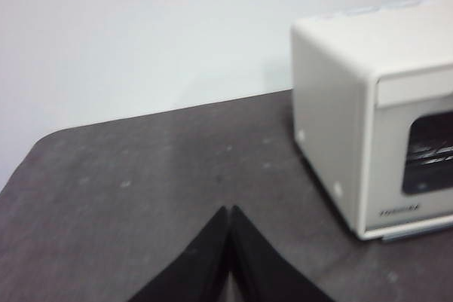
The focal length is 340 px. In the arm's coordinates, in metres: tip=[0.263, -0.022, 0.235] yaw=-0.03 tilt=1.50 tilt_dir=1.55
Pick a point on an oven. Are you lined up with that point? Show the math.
Oven: at (384, 118)
Where the gripper would land, going straight down: below the picture
Gap right in the picture ≈ 0.117 m
Gap up in the picture ≈ 0.158 m
Picture right, in the arm's axes = (cos(yaw), sin(yaw)) = (cos(-0.03), sin(-0.03)) = (1.000, -0.030)
Picture up, in the arm's axes = (-sin(yaw), cos(yaw)) = (0.030, 1.000)
Move = gap right × picture right + gap up × picture up = 0.117 × (1.000, -0.030) + 0.158 × (0.030, 1.000) = (0.122, 0.154) m
Target = tip + move = (0.263, -0.022) + (0.122, 0.154) = (0.385, 0.132) m
Length of the move = √(0.122² + 0.154²) = 0.196 m
Lined up (within 0.02 m)? 0.196 ≥ 0.02, so no
